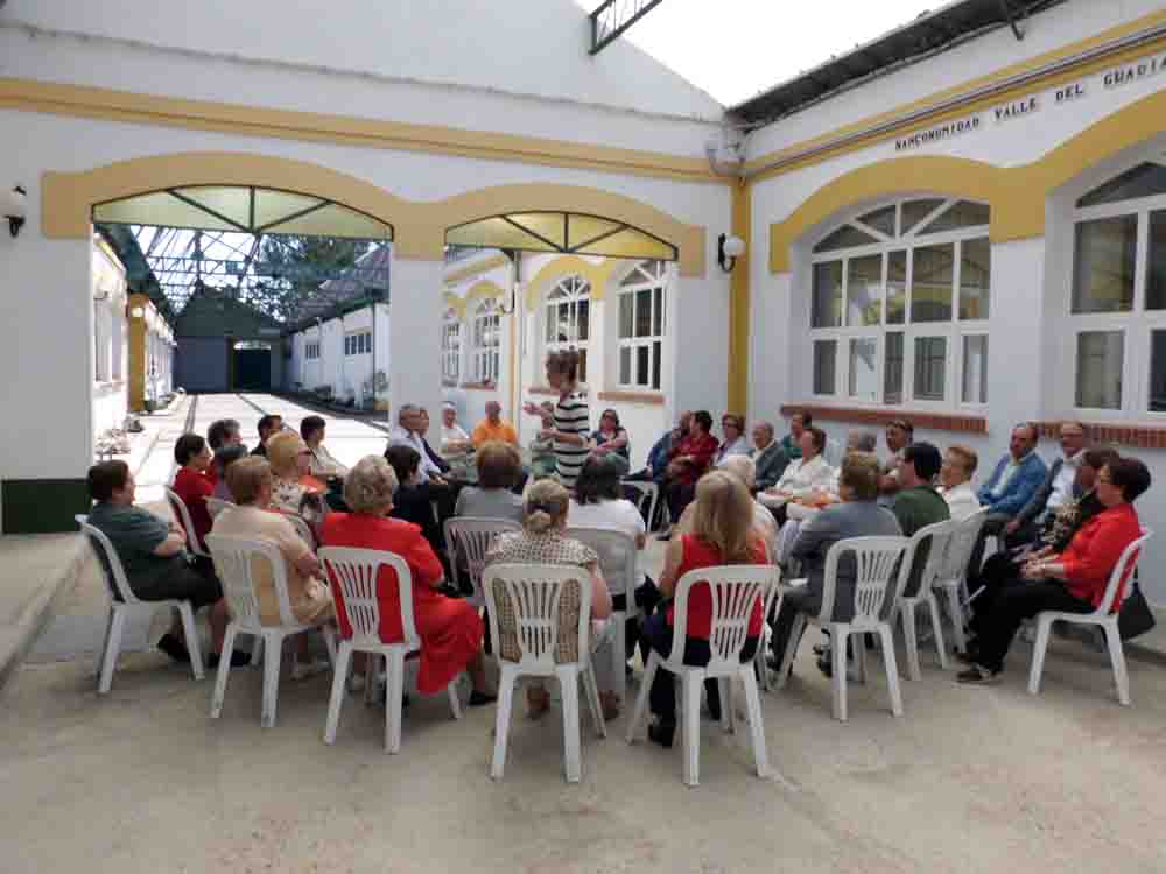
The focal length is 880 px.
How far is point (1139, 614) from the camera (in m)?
4.355
